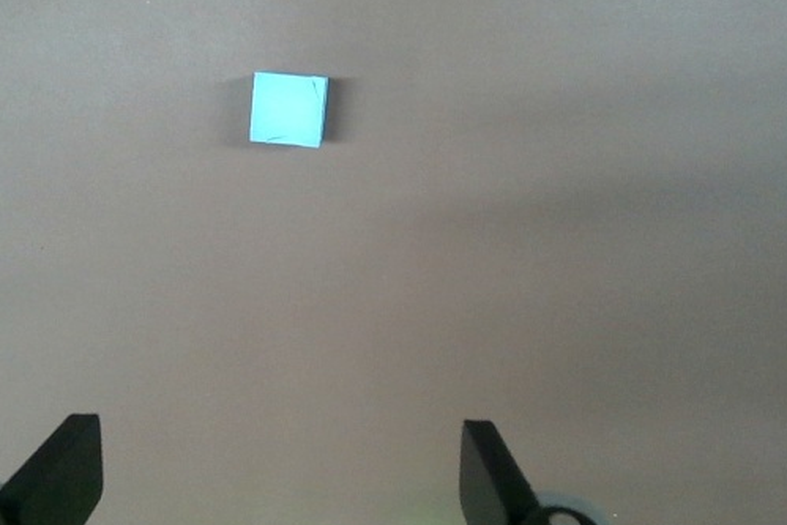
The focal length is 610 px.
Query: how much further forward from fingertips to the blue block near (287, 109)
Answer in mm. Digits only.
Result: 376
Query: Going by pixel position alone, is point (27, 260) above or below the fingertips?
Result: above
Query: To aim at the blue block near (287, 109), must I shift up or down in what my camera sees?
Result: up
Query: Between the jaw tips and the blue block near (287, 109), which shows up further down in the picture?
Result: the jaw tips
